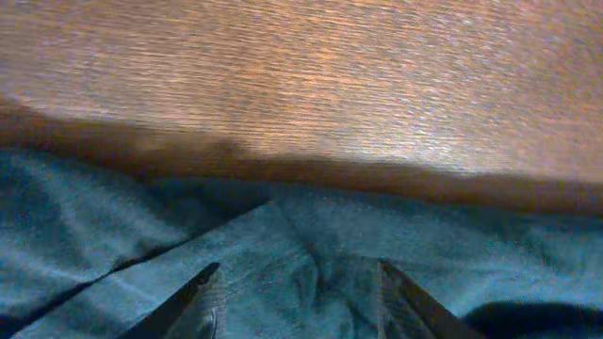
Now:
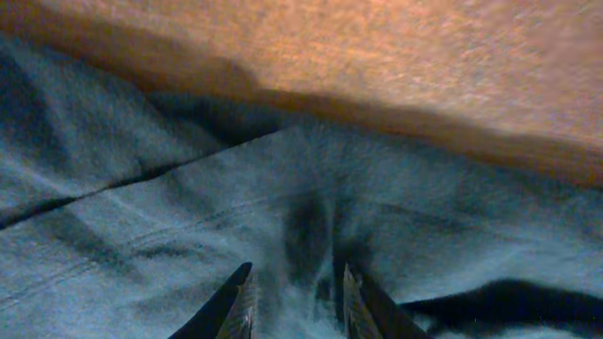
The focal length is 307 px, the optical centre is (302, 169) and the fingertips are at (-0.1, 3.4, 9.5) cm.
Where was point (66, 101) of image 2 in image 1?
[75, 202]
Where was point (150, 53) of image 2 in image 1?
[149, 145]
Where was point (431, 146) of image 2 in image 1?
[407, 201]
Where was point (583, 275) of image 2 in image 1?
[552, 291]
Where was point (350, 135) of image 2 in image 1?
[335, 199]
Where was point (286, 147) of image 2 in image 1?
[270, 219]
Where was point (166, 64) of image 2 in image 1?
[164, 153]
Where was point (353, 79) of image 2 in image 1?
[333, 147]
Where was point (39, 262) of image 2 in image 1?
out of view
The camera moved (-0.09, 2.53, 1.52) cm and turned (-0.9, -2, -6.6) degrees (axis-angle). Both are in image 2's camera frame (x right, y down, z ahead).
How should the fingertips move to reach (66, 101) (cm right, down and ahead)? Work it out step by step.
Same point in image 1: (75, 202)
Lens distortion: small
With the camera's turn undone = (75, 202) rotated by (0.9, 2, 6.6) degrees = (89, 171)
Parallax in y = 171 - 101 = 70 px
Pixels from centre = 171 - 169 = 2 px
Depth = (focal length · move down - pixels from centre · move ahead) / parallax = (307 · 2.53 - 2 · 1.52) / 70 = (776.71 - 3.04) / 70 = 773.67 / 70 = 11.1 cm
Right of the camera ≈ -8.7 cm
Down from the camera ≈ -2.5 cm
From the fingertips = (right, down, depth) - fingertips = (-8.7, -2.5, 11.1) - (-0.1, 3.4, 9.5) = (-8.6, -5.9, 1.6) cm
Would the fingertips close on that exact spot? no
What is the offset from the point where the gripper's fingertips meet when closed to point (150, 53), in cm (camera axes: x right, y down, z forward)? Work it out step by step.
Same point in image 1: (149, 145)
Lens distortion: small
With the camera's turn undone = (149, 145) rotated by (0.9, 2, 6.6) degrees = (166, 124)
Parallax in y = 124 - 53 = 71 px
Pixels from centre = 124 - 169 = -45 px
Depth = (focal length · move down - pixels from centre · move ahead) / parallax = (307 · 2.53 - (-45) · 1.52) / 71 = (776.71 - (-68.4)) / 71 = 845.11 / 71 = 11.9 cm
Right of the camera = (x - centre x) · depth / focal length = (150 - 302) · 11.9 / 307 = -5.9 cm
Down from the camera = (y - centre y) · depth / focal length = (53 - 169) · 11.9 / 307 = -4.5 cm
From the fingertips = (right, down, depth) - fingertips = (-5.9, -4.5, 11.9) - (-0.1, 3.4, 9.5) = (-5.8, -7.9, 2.4) cm
Would the fingertips close on that exact spot? no
